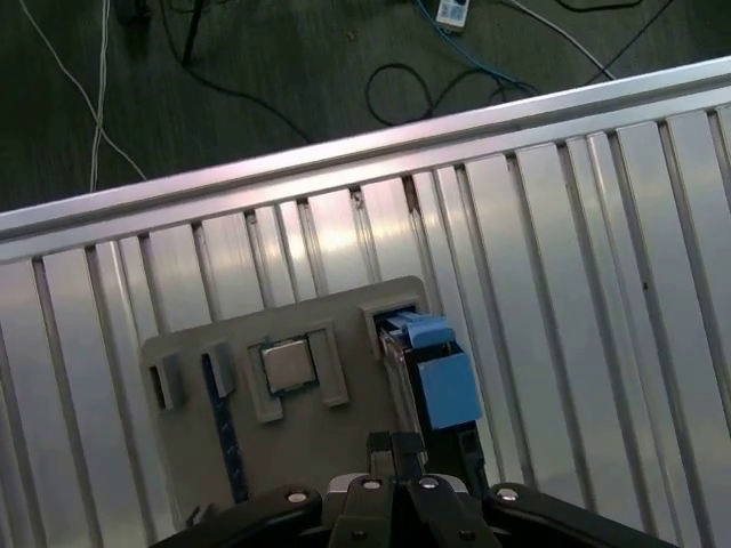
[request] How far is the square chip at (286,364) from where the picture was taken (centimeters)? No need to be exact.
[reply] 31 cm
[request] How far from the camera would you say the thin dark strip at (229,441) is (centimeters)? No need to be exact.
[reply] 31 cm
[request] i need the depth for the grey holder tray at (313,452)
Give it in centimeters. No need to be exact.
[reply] 32 cm
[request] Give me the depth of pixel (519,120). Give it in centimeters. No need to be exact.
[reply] 34 cm
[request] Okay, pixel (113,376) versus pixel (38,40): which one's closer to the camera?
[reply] Pixel (113,376)
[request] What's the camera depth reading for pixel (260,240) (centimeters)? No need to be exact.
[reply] 34 cm
